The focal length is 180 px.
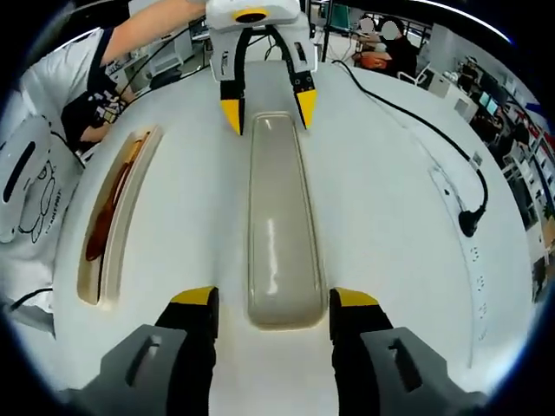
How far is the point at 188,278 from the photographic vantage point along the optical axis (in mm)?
124

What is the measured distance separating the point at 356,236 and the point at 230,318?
0.119 meters

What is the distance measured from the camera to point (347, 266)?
13.0 centimetres

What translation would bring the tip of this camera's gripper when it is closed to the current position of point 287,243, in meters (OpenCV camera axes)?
(-0.002, -0.028, 0.011)

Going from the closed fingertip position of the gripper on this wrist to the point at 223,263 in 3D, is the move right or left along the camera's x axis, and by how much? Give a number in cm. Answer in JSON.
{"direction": "left", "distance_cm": 5.0}

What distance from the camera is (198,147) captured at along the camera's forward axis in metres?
0.197

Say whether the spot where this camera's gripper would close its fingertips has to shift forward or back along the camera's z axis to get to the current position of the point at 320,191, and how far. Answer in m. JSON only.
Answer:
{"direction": "forward", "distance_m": 0.036}

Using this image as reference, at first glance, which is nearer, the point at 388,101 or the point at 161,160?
the point at 161,160

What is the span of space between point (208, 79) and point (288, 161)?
1.089ft

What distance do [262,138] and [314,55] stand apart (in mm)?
111

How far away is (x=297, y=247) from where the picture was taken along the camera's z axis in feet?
0.450

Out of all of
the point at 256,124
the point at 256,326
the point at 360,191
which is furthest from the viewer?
the point at 256,124

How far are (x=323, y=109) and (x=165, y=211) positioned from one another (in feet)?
0.822

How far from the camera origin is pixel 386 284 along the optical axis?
0.120 m

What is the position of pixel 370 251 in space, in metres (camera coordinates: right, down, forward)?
(0.080, 0.037, 0.135)

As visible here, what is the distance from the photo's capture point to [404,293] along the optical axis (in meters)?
0.114

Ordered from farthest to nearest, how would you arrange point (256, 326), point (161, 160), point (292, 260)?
1. point (161, 160)
2. point (292, 260)
3. point (256, 326)

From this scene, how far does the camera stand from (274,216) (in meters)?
0.151

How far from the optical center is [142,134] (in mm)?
205

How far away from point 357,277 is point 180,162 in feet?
0.690

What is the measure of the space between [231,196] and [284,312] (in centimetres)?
10.6

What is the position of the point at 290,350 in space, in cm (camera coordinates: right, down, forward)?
(1.1, 9.9, 9.9)

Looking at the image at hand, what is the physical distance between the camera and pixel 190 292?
0.307 ft

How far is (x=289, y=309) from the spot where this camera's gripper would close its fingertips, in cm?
2.1

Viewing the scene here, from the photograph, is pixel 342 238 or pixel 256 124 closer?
pixel 342 238

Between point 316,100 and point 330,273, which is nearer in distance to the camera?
point 330,273

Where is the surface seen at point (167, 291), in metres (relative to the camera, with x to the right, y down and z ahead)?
(-0.085, 0.067, 0.117)
